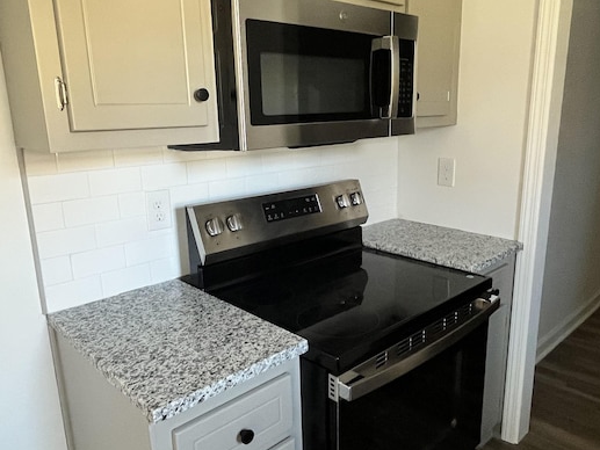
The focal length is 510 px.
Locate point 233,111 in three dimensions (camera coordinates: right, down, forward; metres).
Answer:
(-0.17, -0.29, 1.28)

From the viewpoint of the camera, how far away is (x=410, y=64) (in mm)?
1612

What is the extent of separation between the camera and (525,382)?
6.74 feet

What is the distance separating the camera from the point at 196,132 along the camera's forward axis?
4.19 ft

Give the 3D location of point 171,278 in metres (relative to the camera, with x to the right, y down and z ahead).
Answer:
(-0.40, 0.17, 1.61)

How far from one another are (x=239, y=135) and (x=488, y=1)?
1.16 meters

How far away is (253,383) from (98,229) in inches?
25.1

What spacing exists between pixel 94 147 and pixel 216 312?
528 millimetres

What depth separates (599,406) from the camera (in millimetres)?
2365

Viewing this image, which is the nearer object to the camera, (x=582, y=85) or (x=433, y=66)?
(x=433, y=66)

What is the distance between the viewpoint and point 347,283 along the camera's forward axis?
5.38 ft

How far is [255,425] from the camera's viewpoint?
1.17 metres

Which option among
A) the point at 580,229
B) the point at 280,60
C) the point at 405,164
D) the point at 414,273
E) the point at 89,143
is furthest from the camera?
the point at 580,229

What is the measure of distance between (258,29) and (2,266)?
873 millimetres

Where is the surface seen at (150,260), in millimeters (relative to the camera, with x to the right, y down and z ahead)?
(-453, 107, 1555)

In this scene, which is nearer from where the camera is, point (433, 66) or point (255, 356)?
point (255, 356)

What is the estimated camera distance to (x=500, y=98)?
6.12 ft

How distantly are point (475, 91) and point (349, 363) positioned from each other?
1.25m

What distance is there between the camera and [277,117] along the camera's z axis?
1.35 metres

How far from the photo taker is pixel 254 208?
5.48ft

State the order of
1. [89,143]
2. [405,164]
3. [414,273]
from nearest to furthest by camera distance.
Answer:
1. [89,143]
2. [414,273]
3. [405,164]

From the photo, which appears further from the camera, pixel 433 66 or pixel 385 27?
pixel 433 66

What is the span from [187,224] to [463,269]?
930 mm
